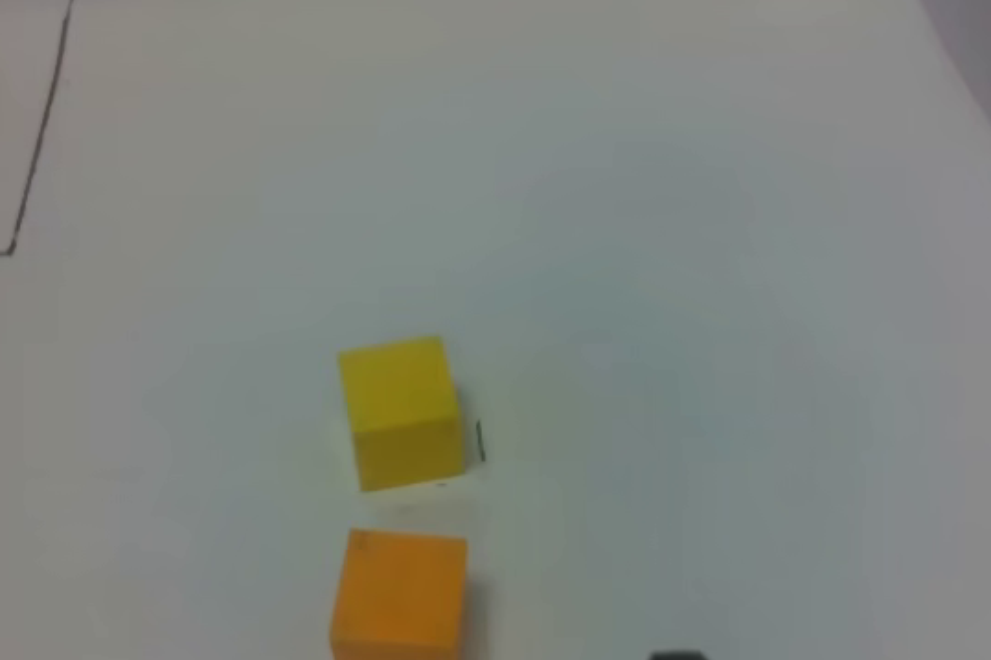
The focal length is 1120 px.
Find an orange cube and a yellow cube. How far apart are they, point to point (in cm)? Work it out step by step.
Orange cube: at (399, 607), depth: about 36.3 cm
Yellow cube: at (399, 414), depth: about 40.9 cm
Offset across the image: about 6.3 cm
Depth offset = 40.9 - 36.3 = 4.6 cm
Total distance = sqrt(offset across the image^2 + depth offset^2) = sqrt(6.3^2 + 4.6^2) = 7.8 cm
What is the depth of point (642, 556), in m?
0.418
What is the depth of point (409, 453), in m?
0.420
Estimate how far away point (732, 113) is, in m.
0.590
